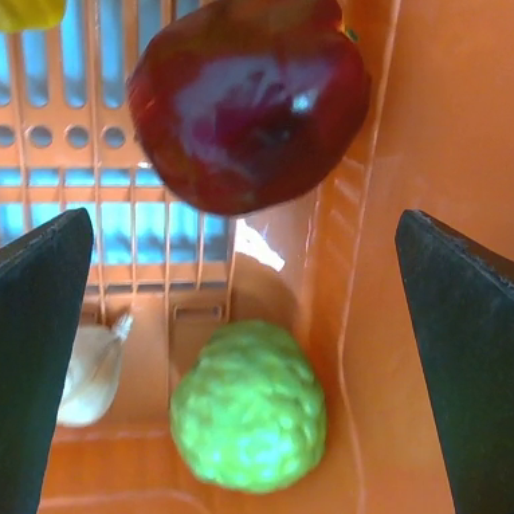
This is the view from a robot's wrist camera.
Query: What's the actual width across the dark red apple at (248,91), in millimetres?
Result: approximately 77 mm
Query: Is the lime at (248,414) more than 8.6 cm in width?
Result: no
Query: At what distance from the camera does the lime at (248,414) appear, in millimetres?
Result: approximately 217 mm
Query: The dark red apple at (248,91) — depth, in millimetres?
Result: approximately 162 mm
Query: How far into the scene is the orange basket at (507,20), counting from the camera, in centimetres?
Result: approximately 14.6 cm
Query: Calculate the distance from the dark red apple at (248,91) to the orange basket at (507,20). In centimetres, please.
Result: approximately 7.4 cm
